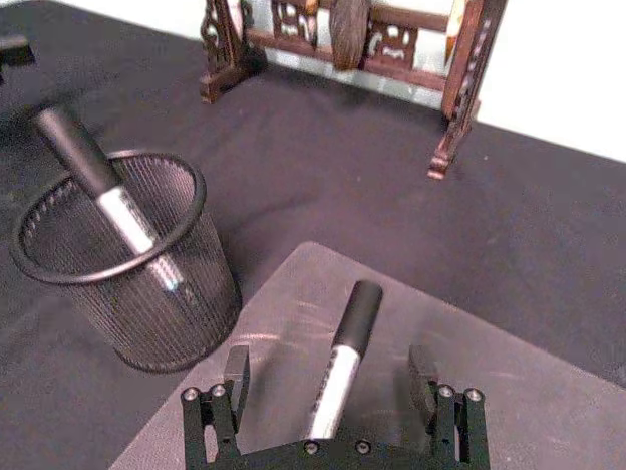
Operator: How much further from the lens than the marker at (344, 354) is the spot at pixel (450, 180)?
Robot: 4 inches
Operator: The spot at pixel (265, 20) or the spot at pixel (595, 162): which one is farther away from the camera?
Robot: The spot at pixel (265, 20)
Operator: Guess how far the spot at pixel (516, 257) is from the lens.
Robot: 11 inches
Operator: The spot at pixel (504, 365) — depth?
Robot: 9 inches
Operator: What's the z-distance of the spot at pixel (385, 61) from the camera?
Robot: 13 inches
